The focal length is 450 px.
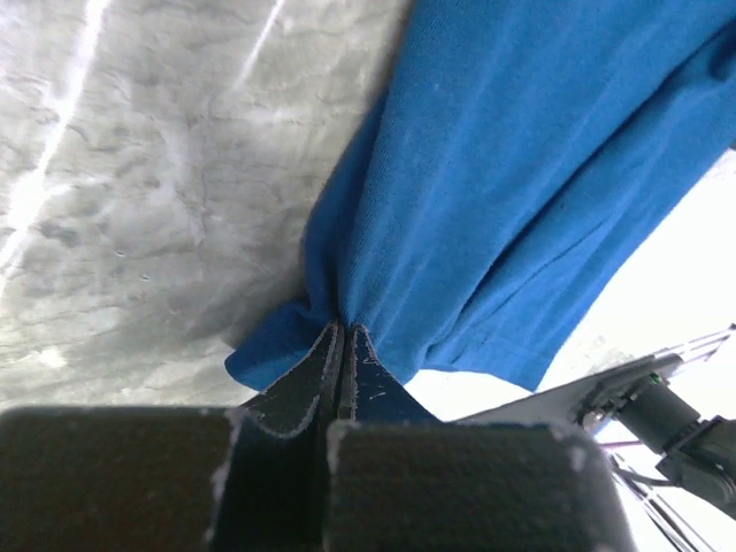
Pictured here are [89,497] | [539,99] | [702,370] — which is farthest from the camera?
[702,370]

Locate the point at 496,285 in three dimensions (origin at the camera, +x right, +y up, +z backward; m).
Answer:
(0.058, -0.003, -0.203)

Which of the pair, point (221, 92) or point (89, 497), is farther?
point (221, 92)

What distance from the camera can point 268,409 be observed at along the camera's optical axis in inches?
3.05

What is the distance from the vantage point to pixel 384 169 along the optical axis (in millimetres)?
135

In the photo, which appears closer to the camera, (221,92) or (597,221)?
(221,92)

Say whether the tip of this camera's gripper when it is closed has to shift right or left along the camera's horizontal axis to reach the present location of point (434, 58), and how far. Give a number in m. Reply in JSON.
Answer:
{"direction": "right", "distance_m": 0.025}

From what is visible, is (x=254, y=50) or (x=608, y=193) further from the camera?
(x=608, y=193)

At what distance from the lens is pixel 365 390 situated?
89mm

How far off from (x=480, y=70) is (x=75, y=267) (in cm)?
12.4

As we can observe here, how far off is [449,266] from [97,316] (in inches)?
4.79

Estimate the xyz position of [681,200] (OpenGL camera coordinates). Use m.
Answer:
(0.179, 0.045, -0.253)

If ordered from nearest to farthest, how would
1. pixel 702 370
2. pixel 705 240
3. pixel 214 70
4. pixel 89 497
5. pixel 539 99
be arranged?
1. pixel 89 497
2. pixel 214 70
3. pixel 539 99
4. pixel 705 240
5. pixel 702 370

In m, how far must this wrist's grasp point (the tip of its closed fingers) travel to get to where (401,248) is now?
0.03

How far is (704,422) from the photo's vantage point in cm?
44.7

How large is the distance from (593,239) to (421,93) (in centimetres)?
14.4

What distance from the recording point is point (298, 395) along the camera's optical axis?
3.37 inches

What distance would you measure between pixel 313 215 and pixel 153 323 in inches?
2.30

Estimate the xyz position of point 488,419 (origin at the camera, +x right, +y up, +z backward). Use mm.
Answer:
(91, -105, -336)

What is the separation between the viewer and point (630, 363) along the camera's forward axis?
46.1 centimetres

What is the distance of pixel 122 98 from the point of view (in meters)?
0.10

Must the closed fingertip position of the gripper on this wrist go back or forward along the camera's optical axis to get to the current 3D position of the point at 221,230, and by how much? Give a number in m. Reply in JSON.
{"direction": "back", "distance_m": 0.021}

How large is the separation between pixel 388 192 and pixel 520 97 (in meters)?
0.06

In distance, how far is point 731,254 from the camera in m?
0.41

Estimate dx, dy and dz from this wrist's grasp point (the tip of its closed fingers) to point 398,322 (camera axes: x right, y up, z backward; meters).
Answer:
(0.019, 0.000, -0.038)

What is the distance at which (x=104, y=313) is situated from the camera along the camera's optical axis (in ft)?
0.41

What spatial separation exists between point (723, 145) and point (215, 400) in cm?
28.3
